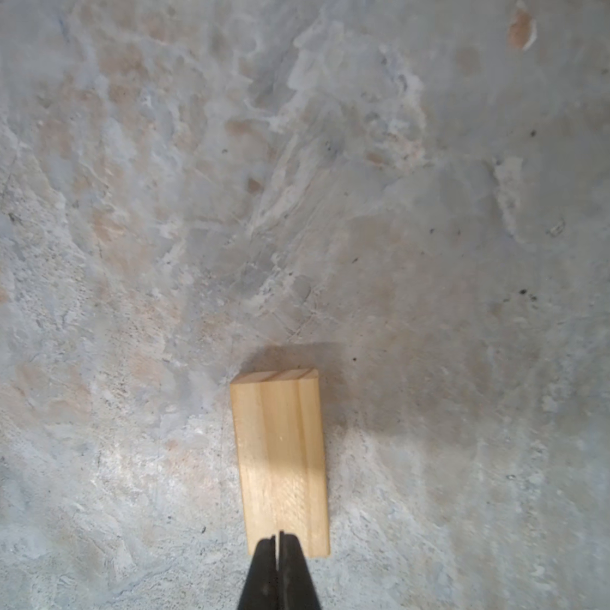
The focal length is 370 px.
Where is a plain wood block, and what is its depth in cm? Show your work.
Position in the image: (275, 399)
Edges: (239, 468), (324, 461)
Span in pixels = sqrt((324 - 239)**2 + (468 - 461)**2) = 85 px
Real span ~ 2.6 cm
Depth = focal length * real span / span in pixels = 370 * 2.6 / 85 = 11.3 cm
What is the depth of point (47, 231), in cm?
13.4
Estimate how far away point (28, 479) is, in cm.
15.5
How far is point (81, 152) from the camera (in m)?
0.13
